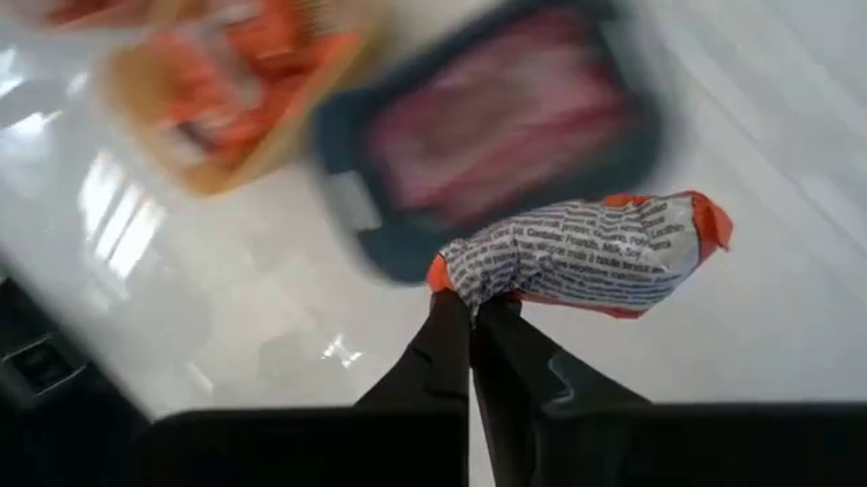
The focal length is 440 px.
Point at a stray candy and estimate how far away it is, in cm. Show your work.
Location: (603, 256)
Endpoints: (578, 201), (582, 307)
Size in pixels = √((582 - 578)² + (307 - 201)²) = 106 px
Physical size ≈ 2.6 cm
Depth = focal length × physical size / size in pixels = 440 × 2.6 / 106 = 10.8 cm
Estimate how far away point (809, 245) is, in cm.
22.0
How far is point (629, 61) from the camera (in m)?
0.218
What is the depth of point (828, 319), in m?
0.229
